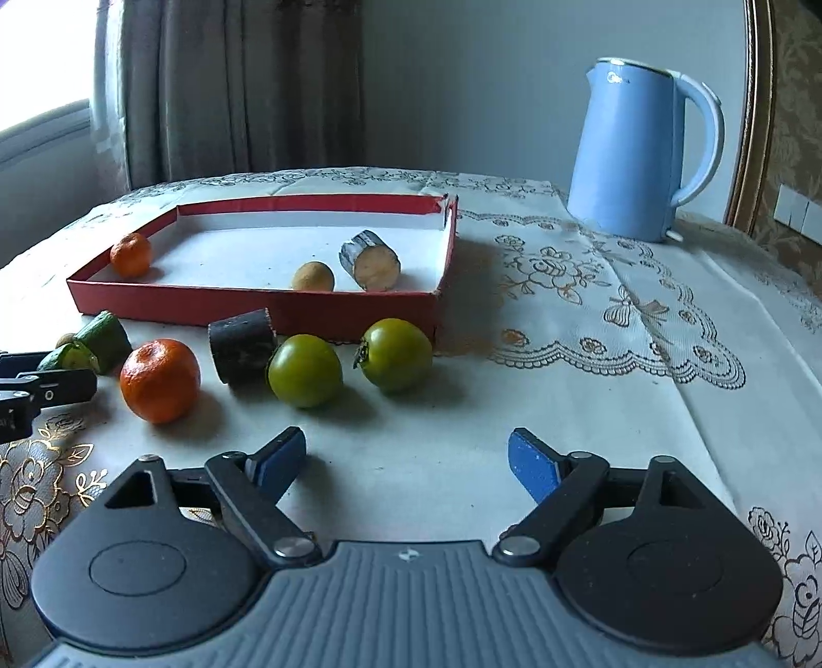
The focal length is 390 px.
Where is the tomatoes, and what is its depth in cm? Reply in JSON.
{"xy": [305, 370], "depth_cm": 16.7}
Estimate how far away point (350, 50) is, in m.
1.067
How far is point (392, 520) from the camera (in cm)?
13.3
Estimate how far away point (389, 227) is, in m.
0.361
